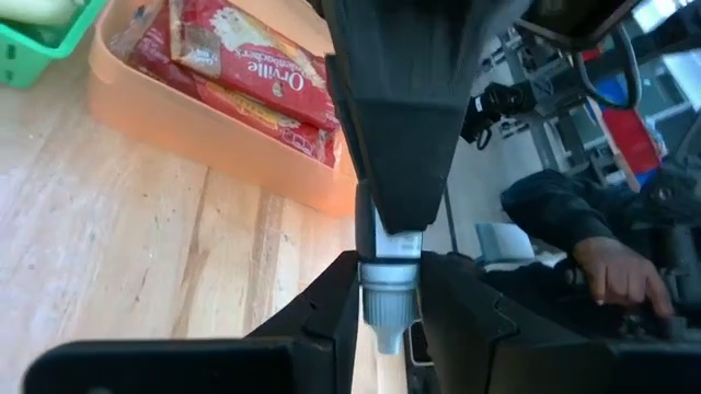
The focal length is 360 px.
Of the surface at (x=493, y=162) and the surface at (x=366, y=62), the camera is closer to the surface at (x=366, y=62).
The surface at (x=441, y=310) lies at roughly 8cm from the camera.
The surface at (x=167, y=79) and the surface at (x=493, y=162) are 344cm apart.
